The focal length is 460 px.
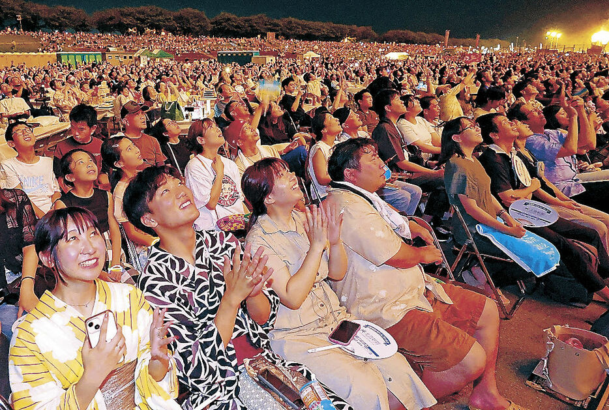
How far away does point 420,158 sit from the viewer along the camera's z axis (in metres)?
5.83

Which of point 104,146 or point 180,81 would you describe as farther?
point 180,81

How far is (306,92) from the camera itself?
1089cm

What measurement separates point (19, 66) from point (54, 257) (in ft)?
128

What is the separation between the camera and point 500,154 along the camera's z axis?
3979 mm

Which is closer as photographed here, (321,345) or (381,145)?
(321,345)

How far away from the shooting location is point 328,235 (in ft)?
6.86

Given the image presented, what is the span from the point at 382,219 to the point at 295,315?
0.69 m

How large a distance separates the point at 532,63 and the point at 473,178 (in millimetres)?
29386

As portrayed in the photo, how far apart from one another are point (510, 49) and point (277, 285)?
8067 cm

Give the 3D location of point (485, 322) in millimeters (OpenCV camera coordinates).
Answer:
(1004, 651, 2543)

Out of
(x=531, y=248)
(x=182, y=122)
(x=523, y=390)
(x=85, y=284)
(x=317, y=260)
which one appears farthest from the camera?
(x=182, y=122)

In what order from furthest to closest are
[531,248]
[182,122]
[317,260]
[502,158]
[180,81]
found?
[180,81], [182,122], [502,158], [531,248], [317,260]

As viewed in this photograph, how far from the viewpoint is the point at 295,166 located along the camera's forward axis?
5.26m

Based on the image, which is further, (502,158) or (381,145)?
(381,145)

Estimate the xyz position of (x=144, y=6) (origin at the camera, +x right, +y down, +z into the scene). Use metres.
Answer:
(-27.28, -33.78, 78.12)

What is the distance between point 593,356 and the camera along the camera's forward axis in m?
2.57

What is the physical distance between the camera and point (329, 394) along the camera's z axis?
1864 mm

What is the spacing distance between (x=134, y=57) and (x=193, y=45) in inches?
1314

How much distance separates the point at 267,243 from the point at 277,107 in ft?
14.9

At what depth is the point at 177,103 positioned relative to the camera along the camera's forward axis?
860 cm

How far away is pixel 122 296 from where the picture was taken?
163 cm

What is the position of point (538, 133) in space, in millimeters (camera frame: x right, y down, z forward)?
(2591, -788, 5082)
